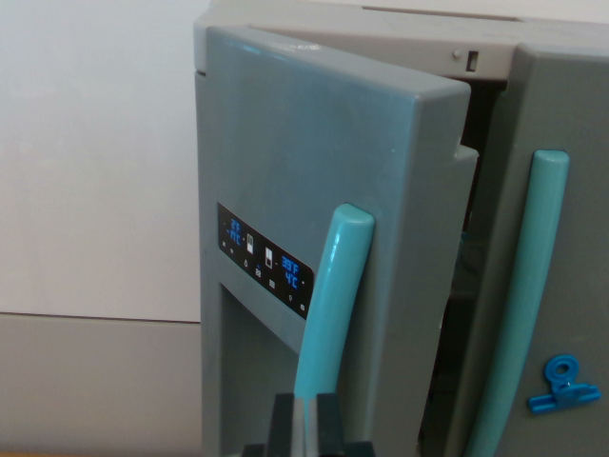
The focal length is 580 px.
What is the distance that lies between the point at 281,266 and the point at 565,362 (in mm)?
227

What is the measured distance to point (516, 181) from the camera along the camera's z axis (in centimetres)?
34.2

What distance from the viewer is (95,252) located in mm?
567

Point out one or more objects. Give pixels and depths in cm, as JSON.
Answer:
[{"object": "teal handle", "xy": [523, 295], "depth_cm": 35.8}]

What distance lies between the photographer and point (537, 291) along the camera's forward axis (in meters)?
0.354

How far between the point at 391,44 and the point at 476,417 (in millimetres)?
256

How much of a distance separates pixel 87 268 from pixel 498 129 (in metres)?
0.412

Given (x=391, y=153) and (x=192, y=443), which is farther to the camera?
(x=192, y=443)

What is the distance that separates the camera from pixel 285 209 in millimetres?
277

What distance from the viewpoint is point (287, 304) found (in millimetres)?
293

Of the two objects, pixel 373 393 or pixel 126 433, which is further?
pixel 126 433

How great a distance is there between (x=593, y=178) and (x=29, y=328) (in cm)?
53.1

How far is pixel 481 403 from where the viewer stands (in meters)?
0.397

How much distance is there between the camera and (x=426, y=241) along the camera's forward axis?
24.2 centimetres

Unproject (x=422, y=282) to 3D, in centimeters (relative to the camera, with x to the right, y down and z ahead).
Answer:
(4.9, 2.1, 25.1)

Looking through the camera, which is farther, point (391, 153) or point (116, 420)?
point (116, 420)

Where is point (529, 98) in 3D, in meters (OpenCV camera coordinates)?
(0.121, -0.074, 0.320)

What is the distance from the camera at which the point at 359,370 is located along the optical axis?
26.0cm
